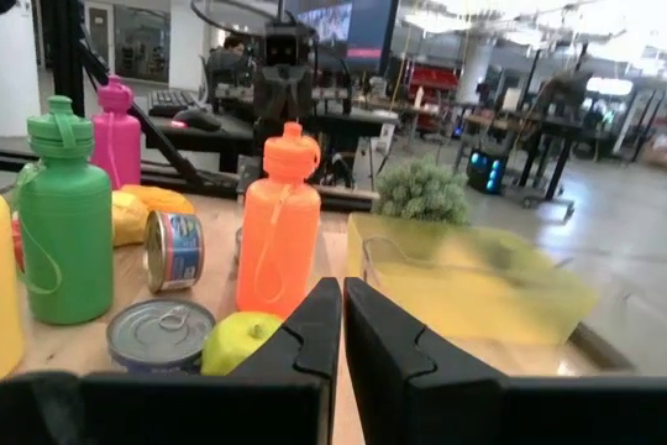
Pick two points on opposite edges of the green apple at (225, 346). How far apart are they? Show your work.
Actual span ≈ 6.0 cm
Edges: (201, 368), (263, 313)
Apparent span = √((263 − 201)² + (368 − 313)²) = 83 px
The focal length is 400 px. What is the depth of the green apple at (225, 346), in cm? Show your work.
Depth = focal length × actual span ÷ apparent span = 400 × 6.0 ÷ 83 = 28.9 cm
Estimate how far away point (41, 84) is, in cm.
370.5
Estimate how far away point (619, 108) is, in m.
5.052
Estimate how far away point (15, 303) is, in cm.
30.0
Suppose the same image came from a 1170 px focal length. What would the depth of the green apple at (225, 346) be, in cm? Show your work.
Depth = focal length × actual span ÷ apparent span = 1170 × 6.0 ÷ 83 = 84.6 cm
